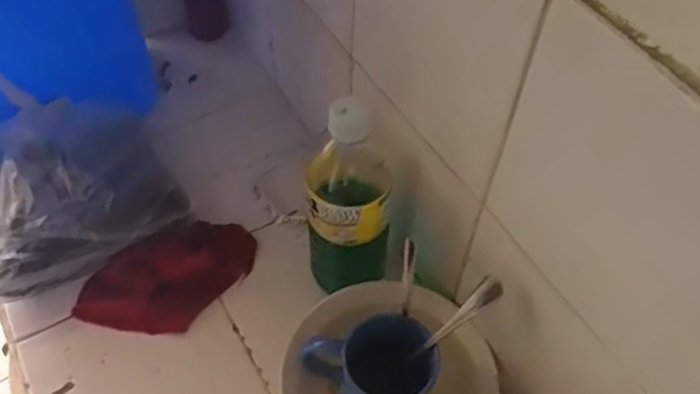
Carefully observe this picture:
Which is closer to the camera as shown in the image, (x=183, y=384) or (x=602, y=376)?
(x=602, y=376)

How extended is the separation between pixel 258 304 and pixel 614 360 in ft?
1.14

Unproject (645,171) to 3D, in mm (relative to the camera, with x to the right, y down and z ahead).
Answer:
(254, -22, 538)

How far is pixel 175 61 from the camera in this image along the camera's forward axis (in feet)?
2.90

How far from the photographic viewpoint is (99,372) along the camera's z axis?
61.1cm

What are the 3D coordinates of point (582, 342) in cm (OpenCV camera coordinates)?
(20.8, 12.9, 55.8)

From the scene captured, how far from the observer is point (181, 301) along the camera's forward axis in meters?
0.64

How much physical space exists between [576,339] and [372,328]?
0.609ft

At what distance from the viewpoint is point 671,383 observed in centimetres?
51.0

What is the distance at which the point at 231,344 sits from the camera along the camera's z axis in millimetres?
633

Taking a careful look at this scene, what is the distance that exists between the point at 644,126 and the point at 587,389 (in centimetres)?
23.3

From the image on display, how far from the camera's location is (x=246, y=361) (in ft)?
2.04

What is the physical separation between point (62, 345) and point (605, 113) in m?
0.56

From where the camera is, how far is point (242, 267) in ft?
2.21

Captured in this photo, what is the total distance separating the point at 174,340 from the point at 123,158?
0.20 metres

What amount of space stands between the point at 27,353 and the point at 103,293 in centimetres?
9.3

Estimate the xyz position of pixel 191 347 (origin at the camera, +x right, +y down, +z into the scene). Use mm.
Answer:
(-160, 152, 632)

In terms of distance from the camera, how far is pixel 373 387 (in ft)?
1.78

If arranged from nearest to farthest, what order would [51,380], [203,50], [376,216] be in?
[376,216], [51,380], [203,50]

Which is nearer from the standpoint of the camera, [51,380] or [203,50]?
[51,380]

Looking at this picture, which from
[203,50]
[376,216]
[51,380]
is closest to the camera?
[376,216]

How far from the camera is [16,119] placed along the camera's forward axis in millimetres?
679

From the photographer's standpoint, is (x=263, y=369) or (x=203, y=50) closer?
(x=263, y=369)
